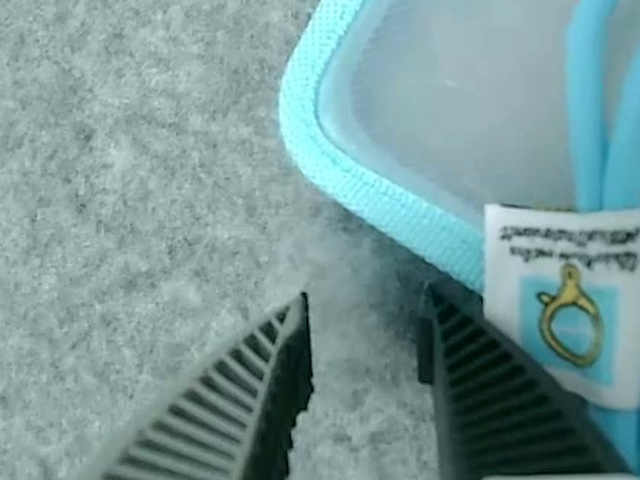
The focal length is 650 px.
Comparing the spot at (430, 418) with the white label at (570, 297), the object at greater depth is the spot at (430, 418).
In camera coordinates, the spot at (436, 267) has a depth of six inches.
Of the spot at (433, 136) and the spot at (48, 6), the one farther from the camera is the spot at (48, 6).
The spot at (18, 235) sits eight inches from the camera.
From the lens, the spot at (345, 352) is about six inches away.
